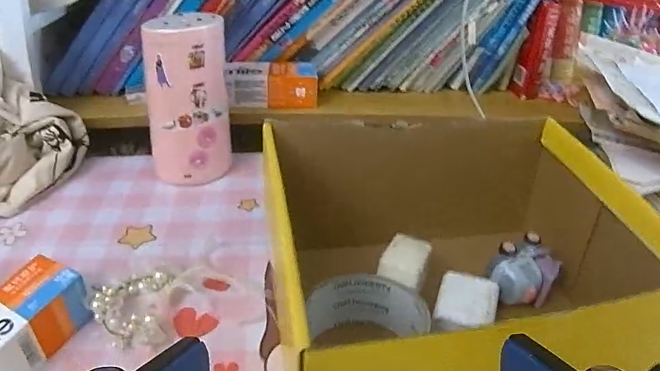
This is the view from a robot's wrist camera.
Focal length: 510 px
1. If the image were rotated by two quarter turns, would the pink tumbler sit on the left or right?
right
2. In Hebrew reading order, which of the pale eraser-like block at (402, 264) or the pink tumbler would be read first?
the pale eraser-like block
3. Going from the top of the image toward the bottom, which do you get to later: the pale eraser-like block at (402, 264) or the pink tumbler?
the pale eraser-like block
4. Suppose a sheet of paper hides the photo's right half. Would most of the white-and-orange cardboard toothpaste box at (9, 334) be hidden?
no
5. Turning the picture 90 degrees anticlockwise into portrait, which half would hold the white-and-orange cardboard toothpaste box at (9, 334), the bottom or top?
bottom
